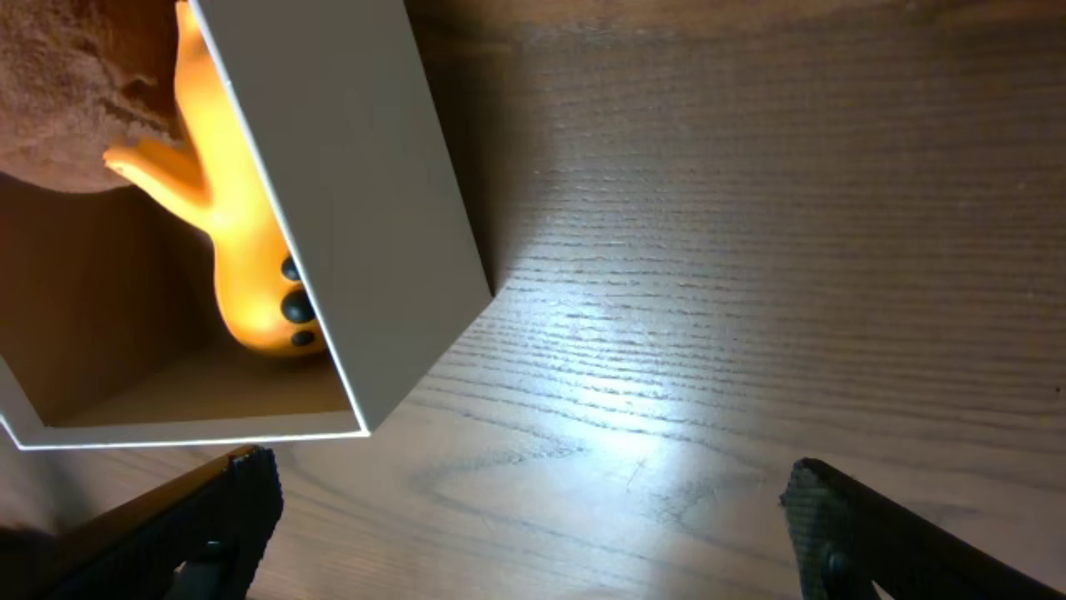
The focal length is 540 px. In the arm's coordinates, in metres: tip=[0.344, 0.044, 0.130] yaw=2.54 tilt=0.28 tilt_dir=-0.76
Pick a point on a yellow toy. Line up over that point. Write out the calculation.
Yellow toy: at (202, 180)
Where the gripper would land: (624, 257)
Error right in the picture: about -0.146 m
Error up in the picture: about 0.034 m
Picture right, in the arm's axes = (cos(yaw), sin(yaw)) = (cos(2.54), sin(2.54)) = (-0.824, 0.566)
Picture up, in the arm's axes = (-sin(yaw), cos(yaw)) = (-0.566, -0.824)
Move = error right * picture right + error up * picture up = -0.146 * (-0.824, 0.566) + 0.034 * (-0.566, -0.824) = (0.101, -0.111) m
New position = tip + move = (0.344, 0.044) + (0.101, -0.111) = (0.445, -0.067) m
Length of the move = sqrt(0.101^2 + (-0.111)^2) = 0.150 m
Already lined up (within 0.02 m)? 0.150 >= 0.02, so no
